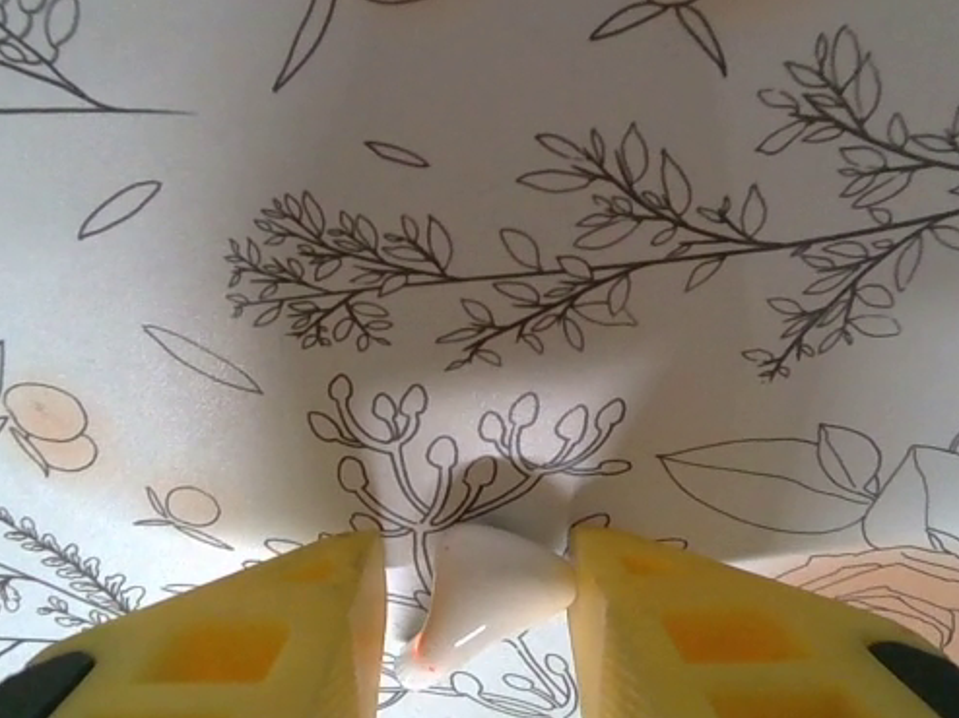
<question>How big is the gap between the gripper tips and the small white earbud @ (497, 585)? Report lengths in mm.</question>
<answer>4 mm.</answer>
